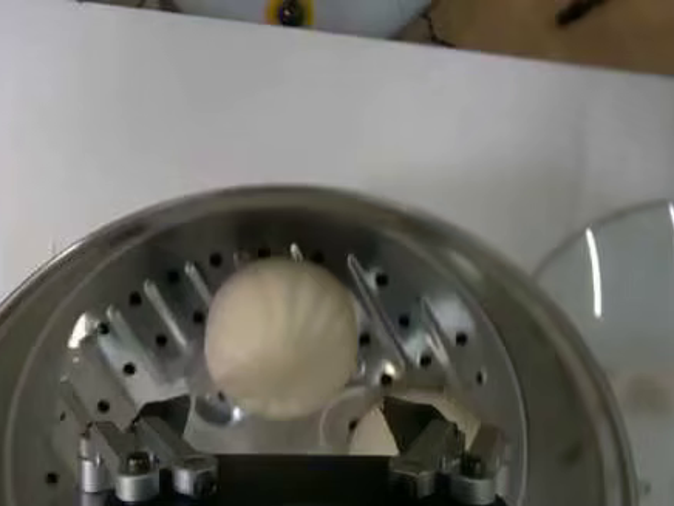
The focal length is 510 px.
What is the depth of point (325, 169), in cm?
39.6
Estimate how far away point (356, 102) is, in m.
0.390
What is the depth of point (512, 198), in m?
0.405
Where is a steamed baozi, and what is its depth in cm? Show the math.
Location: (282, 336)
Endpoints: (282, 256), (282, 420)
Size in pixels = 420 - 256 = 164 px
Real size ~ 7.7 cm
Depth = focal length * real size / size in pixels = 510 * 7.7 / 164 = 23.9 cm
